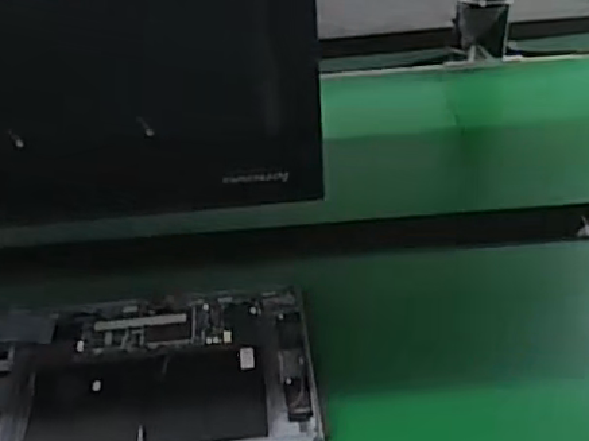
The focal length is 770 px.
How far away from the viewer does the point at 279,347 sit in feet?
2.007

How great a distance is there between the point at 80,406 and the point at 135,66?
257 mm

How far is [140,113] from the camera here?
1.925 feet

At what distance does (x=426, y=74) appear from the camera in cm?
97.4

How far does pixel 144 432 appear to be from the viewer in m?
0.546

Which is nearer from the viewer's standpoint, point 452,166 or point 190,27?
point 190,27

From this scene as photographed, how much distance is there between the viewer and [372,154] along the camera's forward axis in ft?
3.096

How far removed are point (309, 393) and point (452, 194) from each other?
445mm

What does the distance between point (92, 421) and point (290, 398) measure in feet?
0.486

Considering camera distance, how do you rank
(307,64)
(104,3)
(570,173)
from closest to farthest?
(104,3) < (307,64) < (570,173)

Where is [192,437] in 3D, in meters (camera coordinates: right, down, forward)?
(-0.074, 0.157, 0.551)

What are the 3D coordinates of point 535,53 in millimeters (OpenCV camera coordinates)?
(317, -219, 1022)

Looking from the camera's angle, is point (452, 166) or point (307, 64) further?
point (452, 166)

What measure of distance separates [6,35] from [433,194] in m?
0.553

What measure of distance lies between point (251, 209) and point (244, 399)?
0.664 ft

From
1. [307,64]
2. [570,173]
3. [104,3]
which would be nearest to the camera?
[104,3]

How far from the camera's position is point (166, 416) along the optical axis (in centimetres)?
56.3

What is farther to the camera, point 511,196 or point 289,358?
point 511,196

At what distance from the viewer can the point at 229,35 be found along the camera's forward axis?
0.565m

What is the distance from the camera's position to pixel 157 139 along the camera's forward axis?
59.7 centimetres

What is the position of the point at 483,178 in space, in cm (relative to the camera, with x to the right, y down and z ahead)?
(22.8, -5.0, 93.3)

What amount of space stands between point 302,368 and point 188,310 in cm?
11.7

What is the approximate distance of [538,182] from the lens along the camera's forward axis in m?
0.914
